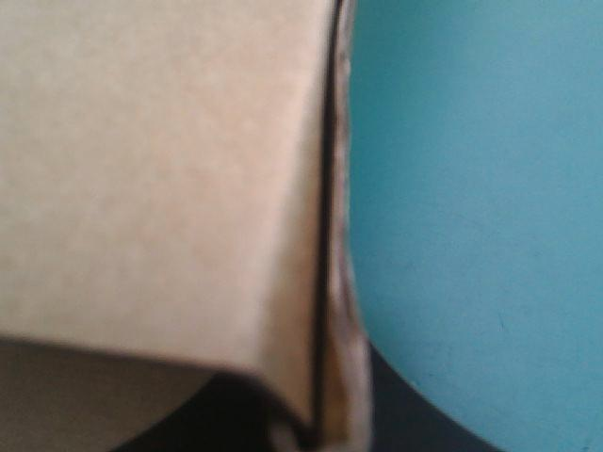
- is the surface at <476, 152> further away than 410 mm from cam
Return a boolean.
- False
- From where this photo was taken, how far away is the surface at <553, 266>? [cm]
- 21.6 cm
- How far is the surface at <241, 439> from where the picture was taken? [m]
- 0.061 m
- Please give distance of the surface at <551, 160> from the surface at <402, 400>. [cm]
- 20.9 cm
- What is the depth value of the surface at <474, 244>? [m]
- 0.228 m
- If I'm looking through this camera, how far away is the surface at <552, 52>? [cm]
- 27.3 cm
